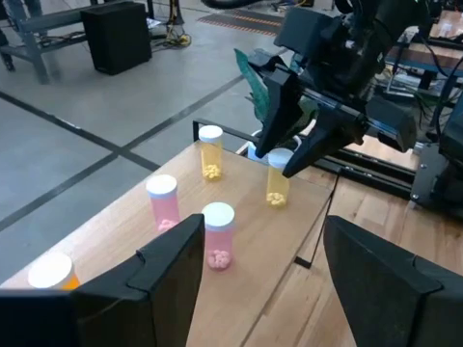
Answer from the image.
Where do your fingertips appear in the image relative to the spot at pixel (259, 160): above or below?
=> Below
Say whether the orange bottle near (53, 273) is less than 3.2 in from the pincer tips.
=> No
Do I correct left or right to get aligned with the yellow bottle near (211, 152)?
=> Left
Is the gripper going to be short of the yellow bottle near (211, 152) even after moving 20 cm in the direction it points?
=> Yes
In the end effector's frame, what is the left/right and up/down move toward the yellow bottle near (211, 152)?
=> Left 1.8 in and down 1.7 in
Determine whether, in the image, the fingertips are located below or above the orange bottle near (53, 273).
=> Above
